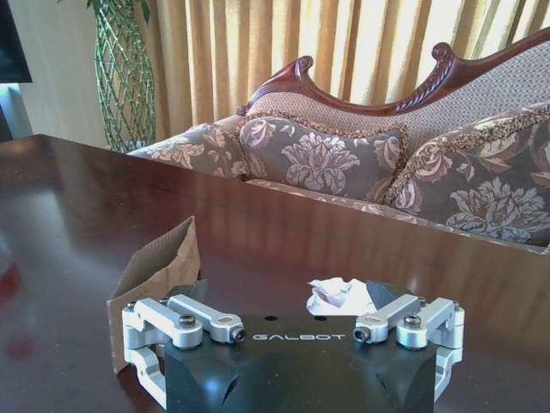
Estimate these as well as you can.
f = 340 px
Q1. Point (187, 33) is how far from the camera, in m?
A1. roughly 2.24 m

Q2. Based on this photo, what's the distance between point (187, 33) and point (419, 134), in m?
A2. roughly 1.70 m

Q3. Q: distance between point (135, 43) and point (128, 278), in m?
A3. roughly 1.90 m

